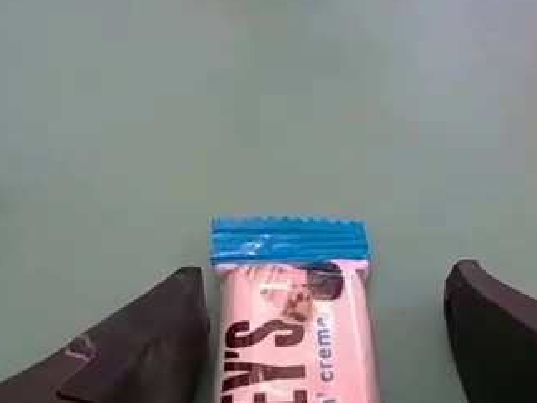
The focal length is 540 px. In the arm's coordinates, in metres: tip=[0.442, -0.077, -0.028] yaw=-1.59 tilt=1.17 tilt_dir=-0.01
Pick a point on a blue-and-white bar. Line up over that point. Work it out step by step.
Blue-and-white bar: pixel (290, 365)
Spot straight below the gripper: (336, 298)
Offset right in the image ≈ -0.010 m
Offset up in the image ≈ -0.016 m
Image right, in the arm's axes = (cos(yaw), sin(yaw)) = (cos(-1.59), sin(-1.59)) = (-0.019, -1.000)
Image up, in the arm's axes = (-sin(yaw), cos(yaw)) = (1.000, -0.019)
Move = offset right · image right + offset up · image up = -0.010 · (-0.019, -1.000) + (-0.016) · (1.000, -0.019) = (-0.016, 0.010) m
Target = tip + move = (0.442, -0.077) + (-0.016, 0.010) = (0.426, -0.067) m
Distance to move = √((-0.016)² + 0.010²) = 0.019 m
Lined up before the move (within 0.02 m)? 0.019 < 0.02, so yes
